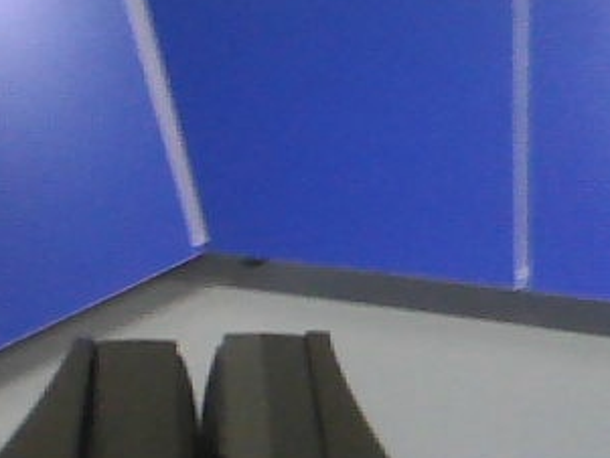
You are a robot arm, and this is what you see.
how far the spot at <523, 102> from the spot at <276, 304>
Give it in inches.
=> 17.4
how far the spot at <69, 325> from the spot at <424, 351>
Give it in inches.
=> 17.6
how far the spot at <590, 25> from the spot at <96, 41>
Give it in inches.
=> 19.3
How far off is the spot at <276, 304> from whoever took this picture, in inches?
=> 50.9
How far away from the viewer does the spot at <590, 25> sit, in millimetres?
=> 926
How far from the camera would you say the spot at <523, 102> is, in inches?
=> 39.5
